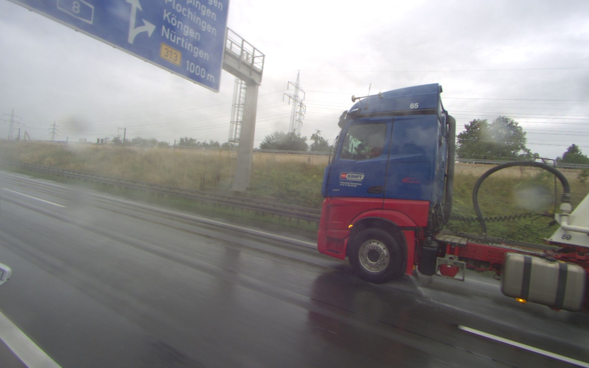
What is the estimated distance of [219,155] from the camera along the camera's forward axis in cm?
2830

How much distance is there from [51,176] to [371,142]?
3110 centimetres

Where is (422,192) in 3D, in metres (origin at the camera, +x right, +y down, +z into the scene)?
(2.27, 0.00, 5.41)

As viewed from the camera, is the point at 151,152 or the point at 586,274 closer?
the point at 586,274

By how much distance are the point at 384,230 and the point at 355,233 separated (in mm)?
578

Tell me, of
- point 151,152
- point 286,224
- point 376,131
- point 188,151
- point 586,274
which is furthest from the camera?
point 151,152

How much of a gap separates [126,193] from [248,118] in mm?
9657

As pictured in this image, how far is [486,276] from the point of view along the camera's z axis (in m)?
4.99

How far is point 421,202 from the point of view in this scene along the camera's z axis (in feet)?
17.7

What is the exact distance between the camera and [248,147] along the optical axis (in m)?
18.7

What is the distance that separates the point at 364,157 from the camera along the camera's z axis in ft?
19.8

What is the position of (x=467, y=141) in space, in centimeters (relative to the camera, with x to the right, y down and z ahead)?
(289, -82, 510)

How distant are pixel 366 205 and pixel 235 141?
14709 millimetres

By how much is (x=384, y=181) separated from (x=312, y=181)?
564 inches

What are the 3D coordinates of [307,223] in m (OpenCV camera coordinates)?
(0.52, 1.40, 13.96)

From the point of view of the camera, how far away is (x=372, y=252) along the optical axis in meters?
5.95

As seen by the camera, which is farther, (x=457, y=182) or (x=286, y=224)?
(x=286, y=224)

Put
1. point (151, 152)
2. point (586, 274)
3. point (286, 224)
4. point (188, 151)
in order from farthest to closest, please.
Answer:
point (151, 152) > point (188, 151) > point (286, 224) > point (586, 274)

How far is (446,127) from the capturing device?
17.4ft

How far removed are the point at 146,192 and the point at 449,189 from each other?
1908 cm

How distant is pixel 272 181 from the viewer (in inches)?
834

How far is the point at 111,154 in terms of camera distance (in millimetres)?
35522

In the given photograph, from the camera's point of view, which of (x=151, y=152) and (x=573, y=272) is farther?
(x=151, y=152)
